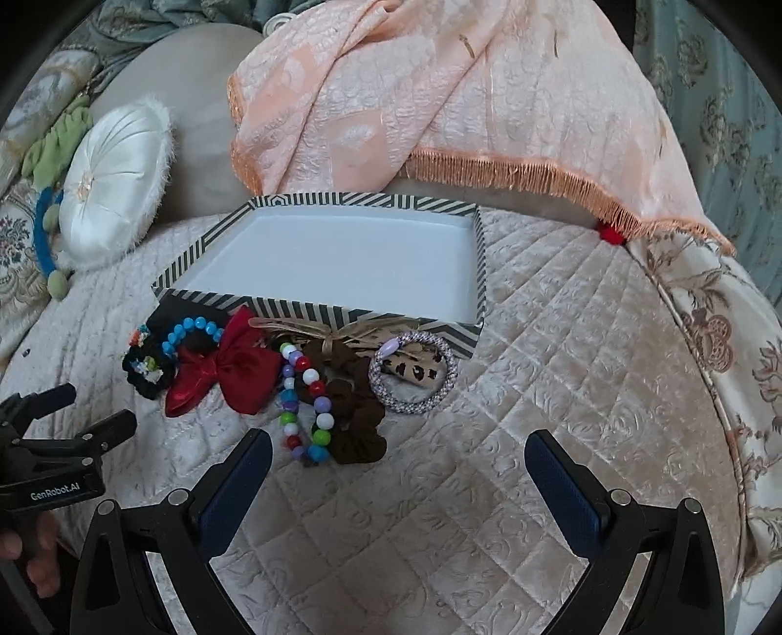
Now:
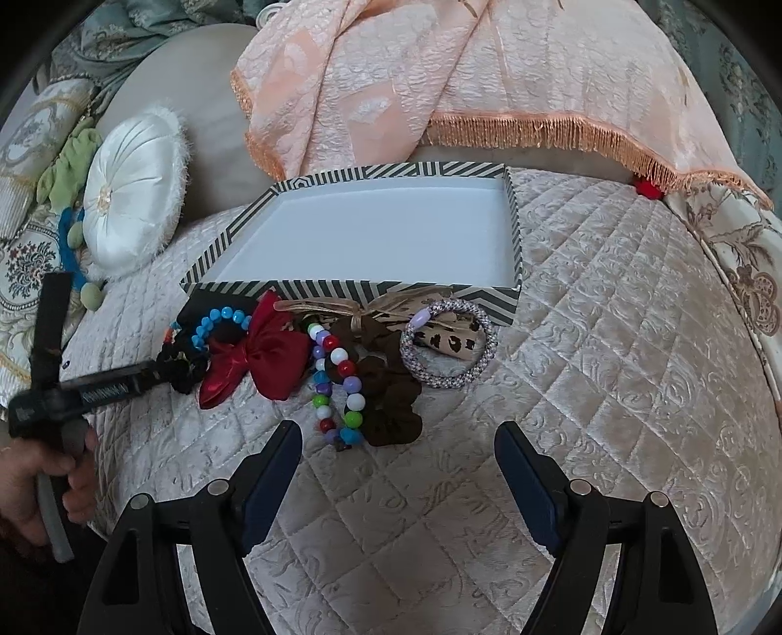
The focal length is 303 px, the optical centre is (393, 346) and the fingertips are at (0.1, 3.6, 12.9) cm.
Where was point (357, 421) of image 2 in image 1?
[325, 439]
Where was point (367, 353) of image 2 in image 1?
[335, 376]
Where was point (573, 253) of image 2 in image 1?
[533, 294]
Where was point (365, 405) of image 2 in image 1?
[334, 425]
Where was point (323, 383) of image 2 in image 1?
[291, 401]
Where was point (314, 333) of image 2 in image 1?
[286, 353]
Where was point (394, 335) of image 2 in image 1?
[363, 361]
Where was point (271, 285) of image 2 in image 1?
[244, 301]
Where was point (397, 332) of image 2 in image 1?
[365, 359]
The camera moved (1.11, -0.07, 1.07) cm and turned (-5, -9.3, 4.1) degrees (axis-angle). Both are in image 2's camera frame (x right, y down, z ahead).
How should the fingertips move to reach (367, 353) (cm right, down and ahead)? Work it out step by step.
In image 1: (335, 376)
Lens distortion: small
Corrected for the turn = (335, 376) rotated by (5, 9.3, -4.1) degrees = (386, 351)
Shift in x = 386 - 367 = 19 px
Pixels from centre = 386 - 393 = -7 px
Depth = (focal length × move right - pixels from centre × move ahead) / shift = (303 × 1.11 - (-7) × 1.07) / 19 = (336.33 - (-7.49)) / 19 = 343.82 / 19 = 18.1 cm
Right of the camera = (x - centre x) × depth / focal length = (367 - 393) × 18.1 / 303 = -1.6 cm
Down from the camera = (y - centre y) × depth / focal length = (353 - 346) × 18.1 / 303 = 0.4 cm
Offset = (right, down, depth) - fingertips = (-1.6, 0.4, 18.1) - (0.1, 3.6, 12.9) = (-1.7, -3.2, 5.2) cm
Between the fingers? no
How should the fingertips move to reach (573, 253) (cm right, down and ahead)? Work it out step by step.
In image 1: (533, 294)
Lens distortion: too large to triangulate
Depth by eye ≈ 23.4 cm
Right of the camera ≈ 16.6 cm
Down from the camera ≈ -8.6 cm
Offset = (right, down, depth) - fingertips = (16.6, -8.6, 23.4) - (0.1, 3.6, 12.9) = (16.5, -12.2, 10.5) cm
Between the fingers? no
